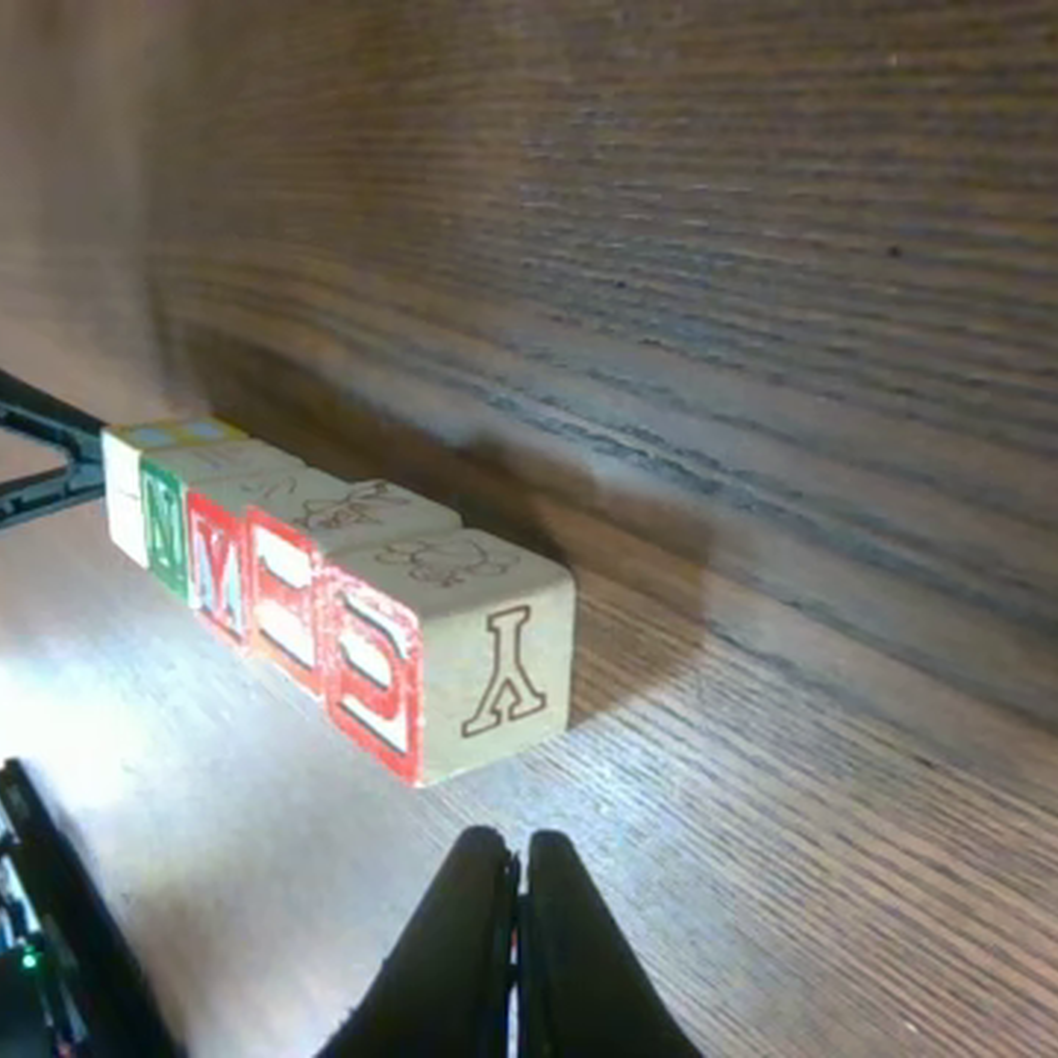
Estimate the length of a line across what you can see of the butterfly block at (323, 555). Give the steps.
True size: about 4.1 cm
Edges: (250, 648), (382, 482)
Size in pixels = sqrt((382 - 250)^2 + (648 - 482)^2) = 212 px
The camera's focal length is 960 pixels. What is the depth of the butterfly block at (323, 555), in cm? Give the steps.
Distance = focal length * true size / size in pixels = 960 * 4.1 / 212 = 18.6 cm
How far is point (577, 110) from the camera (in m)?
0.141
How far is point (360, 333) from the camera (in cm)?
19.9
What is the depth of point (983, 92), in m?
0.097
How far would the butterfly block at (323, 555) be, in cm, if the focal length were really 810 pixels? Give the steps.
Distance = focal length * true size / size in pixels = 810 * 4.1 / 212 = 15.7 cm
